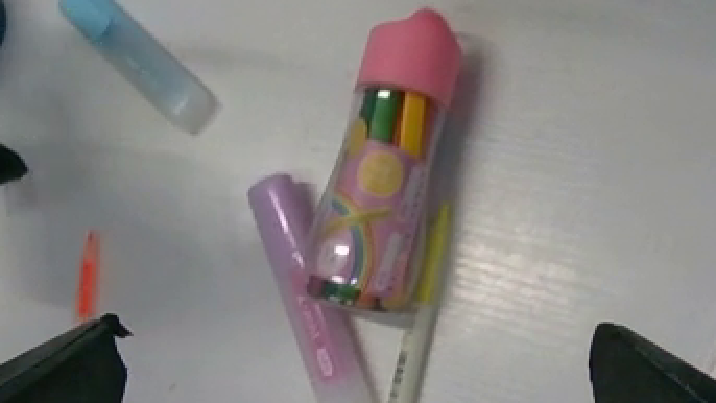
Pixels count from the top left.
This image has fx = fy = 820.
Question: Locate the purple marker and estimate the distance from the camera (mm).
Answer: (297, 297), 366 mm

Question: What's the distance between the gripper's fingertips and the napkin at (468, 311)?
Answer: I don't see a napkin.

